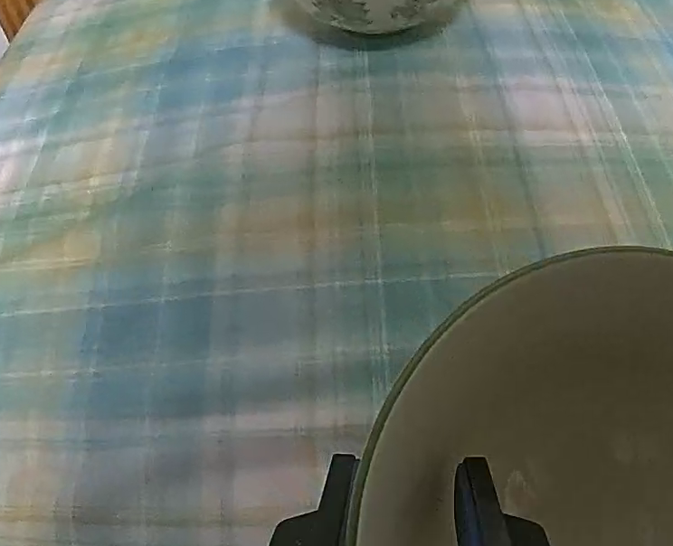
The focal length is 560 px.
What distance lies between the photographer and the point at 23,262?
0.807 ft

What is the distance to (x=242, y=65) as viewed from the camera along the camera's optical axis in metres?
0.31

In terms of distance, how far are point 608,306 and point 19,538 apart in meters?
0.22

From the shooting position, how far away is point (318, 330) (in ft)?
0.69

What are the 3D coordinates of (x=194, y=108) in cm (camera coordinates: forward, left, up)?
(29.0, 7.9, 9.1)

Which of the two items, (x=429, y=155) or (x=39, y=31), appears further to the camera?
(x=39, y=31)

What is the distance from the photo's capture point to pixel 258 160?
0.26 m

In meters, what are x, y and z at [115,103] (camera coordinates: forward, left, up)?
(0.303, 0.133, 0.102)

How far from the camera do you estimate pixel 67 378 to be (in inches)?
8.26

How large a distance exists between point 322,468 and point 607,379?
0.334ft

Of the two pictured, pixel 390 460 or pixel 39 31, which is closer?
pixel 390 460

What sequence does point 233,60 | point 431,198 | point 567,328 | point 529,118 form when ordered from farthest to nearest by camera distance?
point 233,60
point 529,118
point 431,198
point 567,328

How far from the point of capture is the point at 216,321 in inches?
8.53

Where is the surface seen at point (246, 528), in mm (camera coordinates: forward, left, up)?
(173, 32, -85)

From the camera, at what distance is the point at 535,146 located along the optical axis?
0.824ft

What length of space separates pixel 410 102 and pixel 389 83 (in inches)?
0.75

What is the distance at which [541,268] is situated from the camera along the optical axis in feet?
0.36

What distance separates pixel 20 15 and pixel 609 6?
23.41 inches

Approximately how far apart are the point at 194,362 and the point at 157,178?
0.10 metres

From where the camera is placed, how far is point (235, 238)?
0.24 meters

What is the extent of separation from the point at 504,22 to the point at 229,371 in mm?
264

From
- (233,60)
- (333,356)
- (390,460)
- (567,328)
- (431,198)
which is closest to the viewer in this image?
(390,460)

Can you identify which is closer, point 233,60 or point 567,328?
point 567,328
